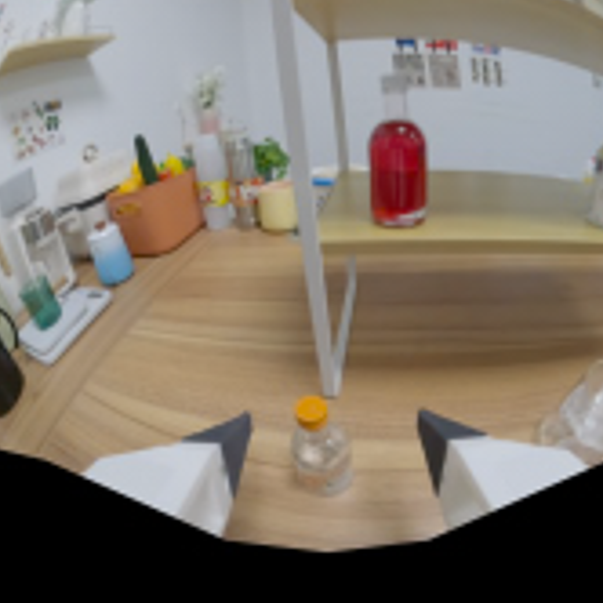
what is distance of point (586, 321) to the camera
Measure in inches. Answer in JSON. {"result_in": 11}
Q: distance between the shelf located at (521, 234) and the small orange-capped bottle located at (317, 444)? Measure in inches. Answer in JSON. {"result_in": 7}
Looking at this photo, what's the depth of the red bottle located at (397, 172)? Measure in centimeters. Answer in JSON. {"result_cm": 17}
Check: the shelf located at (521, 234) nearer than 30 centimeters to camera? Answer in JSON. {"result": true}
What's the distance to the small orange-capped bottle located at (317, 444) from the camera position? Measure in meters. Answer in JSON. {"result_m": 0.17}
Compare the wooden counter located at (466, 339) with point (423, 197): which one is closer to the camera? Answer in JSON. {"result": "point (423, 197)"}
